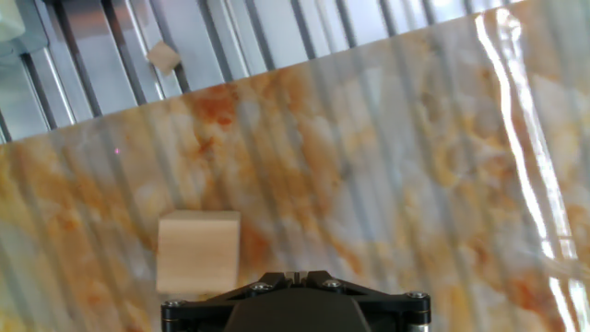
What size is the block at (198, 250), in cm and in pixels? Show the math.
True span ≈ 6.9 cm
Opposite edges: (197, 293), (199, 211)
Span in the image = √((199 - 197)² + (293 - 211)²) = 82 px
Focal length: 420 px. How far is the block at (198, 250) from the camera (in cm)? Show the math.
Distance = focal length × true span / span in the image = 420 × 6.9 / 82 = 35.3 cm
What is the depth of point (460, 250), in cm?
42.1
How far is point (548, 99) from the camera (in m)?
0.420
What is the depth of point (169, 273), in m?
0.338
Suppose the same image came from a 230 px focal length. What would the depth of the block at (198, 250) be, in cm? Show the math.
Distance = focal length × true span / span in the image = 230 × 6.9 / 82 = 19.4 cm
